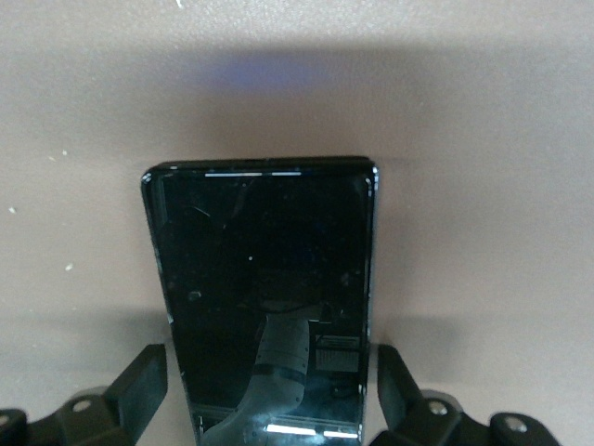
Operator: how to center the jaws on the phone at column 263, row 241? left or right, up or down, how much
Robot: Move 0.1 centimeters to the left and 6.0 centimeters up to align with the phone.
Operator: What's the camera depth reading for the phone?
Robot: 11.4 centimeters, roughly.
